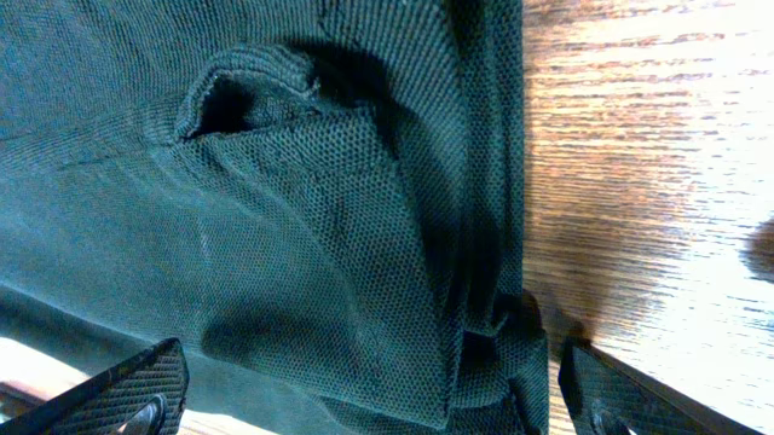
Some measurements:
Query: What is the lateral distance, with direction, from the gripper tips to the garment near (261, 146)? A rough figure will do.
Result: Just about 22 millimeters left.
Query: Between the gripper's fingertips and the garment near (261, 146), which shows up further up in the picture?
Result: In the picture, the garment near (261, 146) appears further up.
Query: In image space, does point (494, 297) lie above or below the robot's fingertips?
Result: Point (494, 297) appears above the robot's fingertips in the image.
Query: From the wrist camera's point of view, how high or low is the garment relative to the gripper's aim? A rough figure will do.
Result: Nudge it 53 millimeters up.
